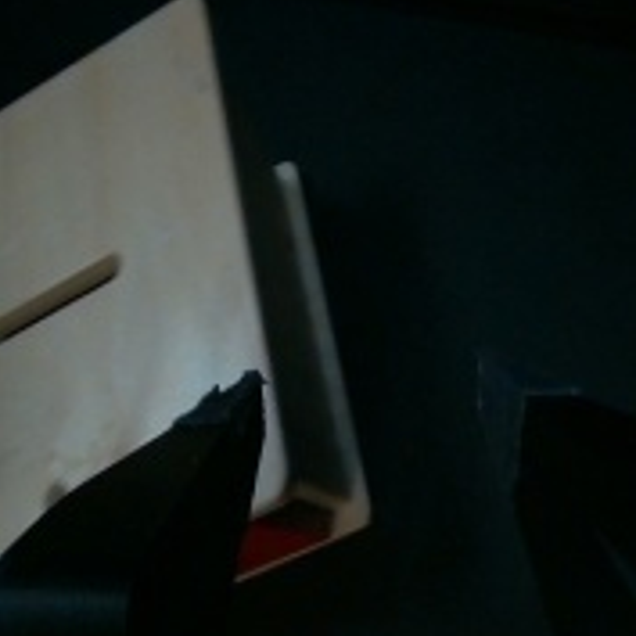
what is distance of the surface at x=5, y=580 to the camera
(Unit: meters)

Seen from the camera, the surface at x=5, y=580 lies at a depth of 0.073 m.

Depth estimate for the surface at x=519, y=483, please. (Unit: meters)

Seen from the camera, the surface at x=519, y=483 lies at a depth of 0.122 m.

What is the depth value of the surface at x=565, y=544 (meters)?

Relative to the camera, the surface at x=565, y=544 sits at a depth of 0.111 m.

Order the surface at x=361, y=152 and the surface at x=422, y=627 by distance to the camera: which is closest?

In this photo, of the surface at x=361, y=152 and the surface at x=422, y=627, the one closer to the camera is the surface at x=422, y=627.

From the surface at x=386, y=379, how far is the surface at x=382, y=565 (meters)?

As the crow flies, the surface at x=386, y=379 to the surface at x=382, y=565 is 0.066 m.

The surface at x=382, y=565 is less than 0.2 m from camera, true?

nope

